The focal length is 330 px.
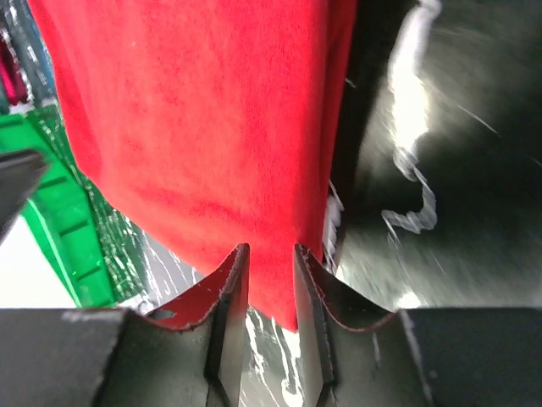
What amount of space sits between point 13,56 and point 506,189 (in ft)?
1.81

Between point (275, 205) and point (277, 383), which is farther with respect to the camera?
point (277, 383)

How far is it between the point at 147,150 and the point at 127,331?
198 millimetres

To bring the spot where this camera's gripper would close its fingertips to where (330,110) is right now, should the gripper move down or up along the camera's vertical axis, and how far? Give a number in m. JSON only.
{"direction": "up", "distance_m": 0.054}

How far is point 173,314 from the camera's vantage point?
0.07 metres

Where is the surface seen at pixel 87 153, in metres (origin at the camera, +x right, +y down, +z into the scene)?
(-0.159, -0.045, 0.280)

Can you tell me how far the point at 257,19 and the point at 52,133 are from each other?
442 mm

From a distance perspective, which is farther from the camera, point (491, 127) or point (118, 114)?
point (118, 114)

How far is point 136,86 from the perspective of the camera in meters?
0.20

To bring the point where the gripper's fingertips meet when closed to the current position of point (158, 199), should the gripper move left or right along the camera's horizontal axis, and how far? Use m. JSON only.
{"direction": "left", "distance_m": 0.077}

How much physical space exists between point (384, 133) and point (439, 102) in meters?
0.02

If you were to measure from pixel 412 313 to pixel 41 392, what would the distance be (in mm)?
36

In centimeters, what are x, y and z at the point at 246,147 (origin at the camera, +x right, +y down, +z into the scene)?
(-1.3, -2.7, 15.1)

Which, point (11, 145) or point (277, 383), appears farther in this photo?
point (11, 145)

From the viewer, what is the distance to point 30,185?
0.27 m

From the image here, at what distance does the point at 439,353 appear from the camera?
31mm

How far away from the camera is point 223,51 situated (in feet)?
0.46

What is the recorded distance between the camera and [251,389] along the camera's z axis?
321 millimetres

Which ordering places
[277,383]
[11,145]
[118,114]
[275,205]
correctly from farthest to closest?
[11,145]
[277,383]
[118,114]
[275,205]

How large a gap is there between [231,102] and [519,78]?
105 mm

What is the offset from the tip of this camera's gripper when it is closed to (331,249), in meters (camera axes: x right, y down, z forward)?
(0.028, 0.001, 0.006)

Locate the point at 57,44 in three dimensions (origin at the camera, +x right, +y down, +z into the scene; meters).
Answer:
(-0.164, -0.123, 0.248)

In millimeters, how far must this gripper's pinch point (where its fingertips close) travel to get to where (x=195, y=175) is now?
69

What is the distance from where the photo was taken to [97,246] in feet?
1.75

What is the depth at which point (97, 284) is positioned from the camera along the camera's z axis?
0.59 m

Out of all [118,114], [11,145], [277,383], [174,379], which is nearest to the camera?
[174,379]

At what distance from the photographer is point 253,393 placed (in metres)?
0.32
